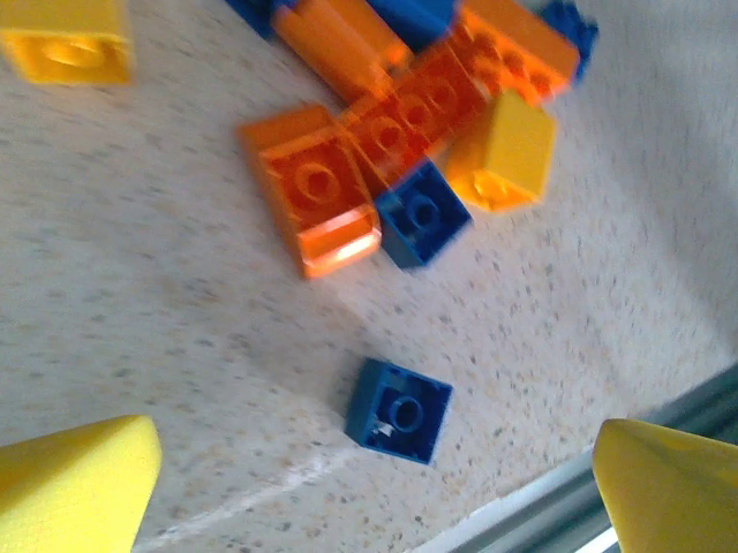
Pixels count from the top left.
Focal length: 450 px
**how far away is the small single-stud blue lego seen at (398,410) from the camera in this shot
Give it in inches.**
6.9 inches

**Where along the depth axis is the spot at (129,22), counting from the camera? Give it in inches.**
6.2 inches

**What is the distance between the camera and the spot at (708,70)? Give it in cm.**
29.3 centimeters

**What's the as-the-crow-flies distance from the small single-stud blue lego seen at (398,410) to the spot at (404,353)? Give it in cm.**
2.8 centimeters

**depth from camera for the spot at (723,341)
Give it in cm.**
28.7 centimeters

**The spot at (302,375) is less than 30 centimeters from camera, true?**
Yep

